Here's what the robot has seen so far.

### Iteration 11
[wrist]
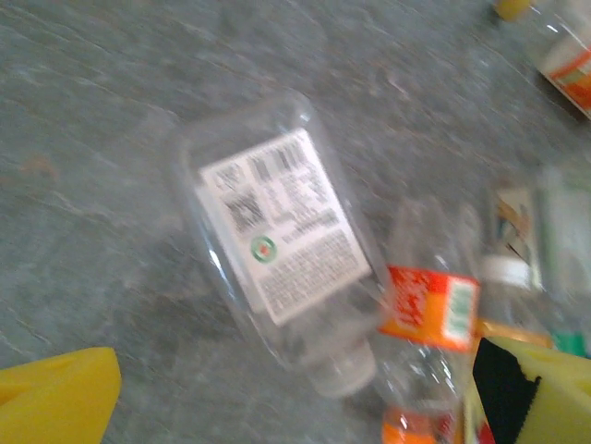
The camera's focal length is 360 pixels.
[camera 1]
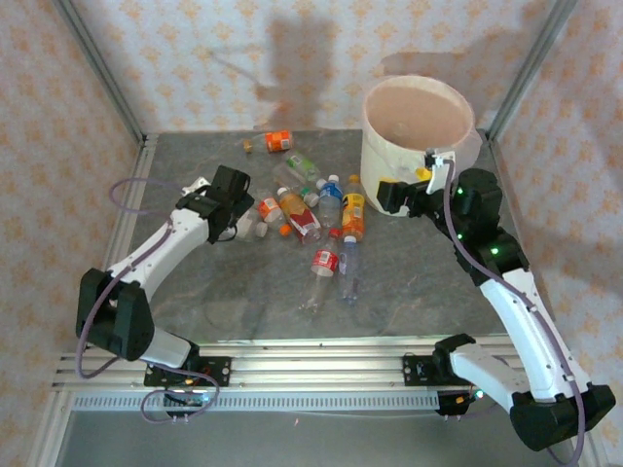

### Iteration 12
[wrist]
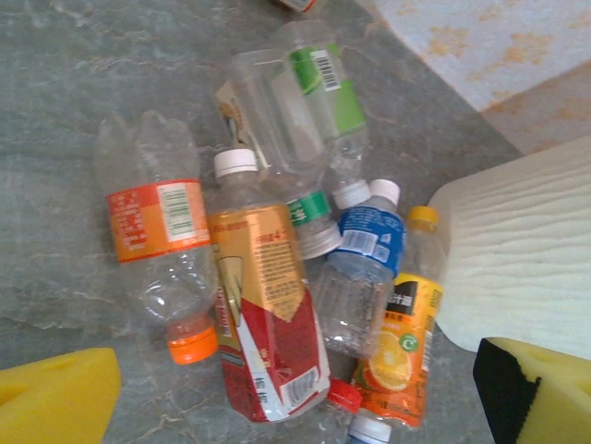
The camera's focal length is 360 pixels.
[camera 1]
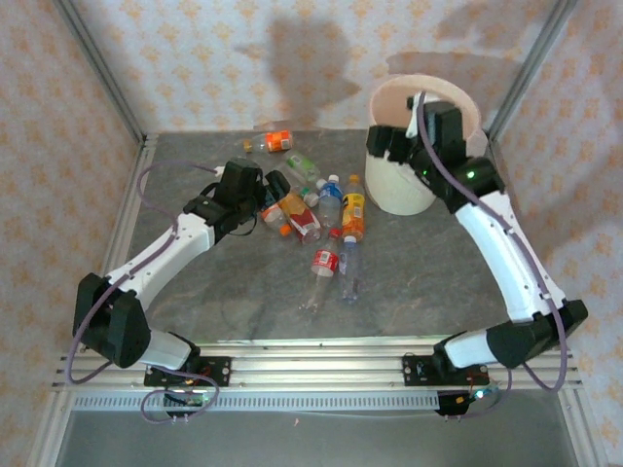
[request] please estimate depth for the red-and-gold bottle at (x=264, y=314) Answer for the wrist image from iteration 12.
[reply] 0.229 metres.
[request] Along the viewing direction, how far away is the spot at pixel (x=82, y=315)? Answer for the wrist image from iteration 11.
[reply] 0.199 metres.
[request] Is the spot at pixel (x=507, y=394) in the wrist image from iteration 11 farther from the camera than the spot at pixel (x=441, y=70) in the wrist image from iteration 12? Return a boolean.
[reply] False
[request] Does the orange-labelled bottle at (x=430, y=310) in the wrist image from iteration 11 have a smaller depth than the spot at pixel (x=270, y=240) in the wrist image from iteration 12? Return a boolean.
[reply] True
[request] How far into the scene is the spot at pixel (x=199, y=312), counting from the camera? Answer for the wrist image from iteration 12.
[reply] 0.224 metres.
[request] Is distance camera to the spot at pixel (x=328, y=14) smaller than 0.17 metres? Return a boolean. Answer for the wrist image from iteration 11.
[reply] False
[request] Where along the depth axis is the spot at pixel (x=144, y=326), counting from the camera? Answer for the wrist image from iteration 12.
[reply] 0.248 metres.
